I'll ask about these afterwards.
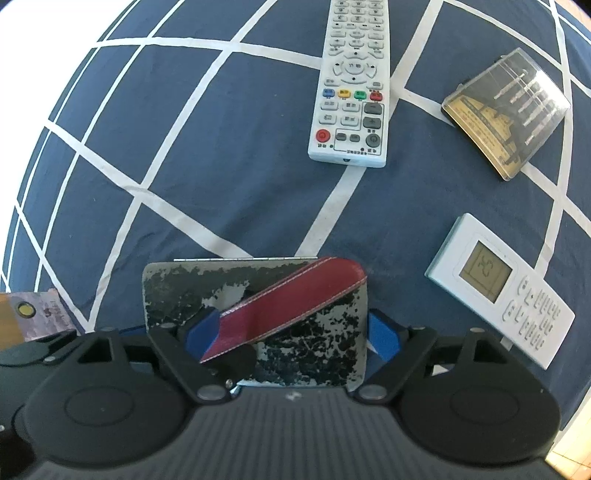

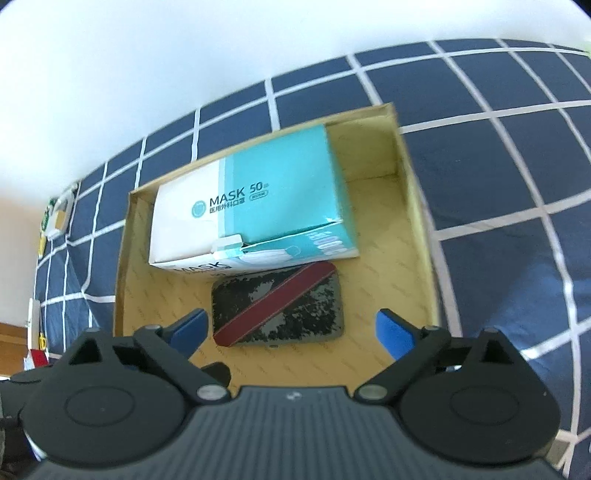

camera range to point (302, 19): 33.0 cm
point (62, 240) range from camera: 56.3 cm
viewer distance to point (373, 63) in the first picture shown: 14.8 cm
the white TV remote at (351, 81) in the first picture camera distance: 15.1 cm
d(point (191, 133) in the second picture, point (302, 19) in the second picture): 29.2 cm
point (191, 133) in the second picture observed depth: 46.8 cm
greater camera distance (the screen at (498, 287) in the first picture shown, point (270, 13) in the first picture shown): point (270, 13) in the first picture shown
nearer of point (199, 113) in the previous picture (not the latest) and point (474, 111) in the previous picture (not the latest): point (474, 111) in the previous picture (not the latest)
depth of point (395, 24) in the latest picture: 32.8 cm
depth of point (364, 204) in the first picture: 16.4 cm
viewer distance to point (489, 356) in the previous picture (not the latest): 6.7 cm
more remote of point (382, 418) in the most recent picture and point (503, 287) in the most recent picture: point (503, 287) in the most recent picture
